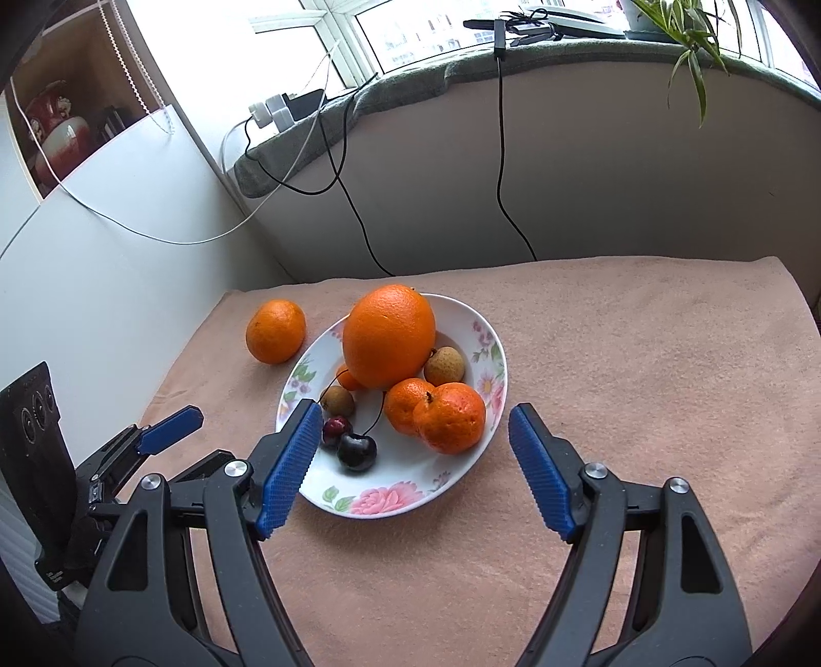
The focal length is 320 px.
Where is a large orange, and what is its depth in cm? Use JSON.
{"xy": [389, 334], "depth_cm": 20.1}
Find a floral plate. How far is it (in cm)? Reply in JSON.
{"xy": [409, 473], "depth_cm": 18.0}
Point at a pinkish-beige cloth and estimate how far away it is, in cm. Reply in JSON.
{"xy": [665, 367], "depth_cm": 16.4}
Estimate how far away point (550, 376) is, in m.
0.201
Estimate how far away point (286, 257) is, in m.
0.611
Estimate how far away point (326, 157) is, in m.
0.398
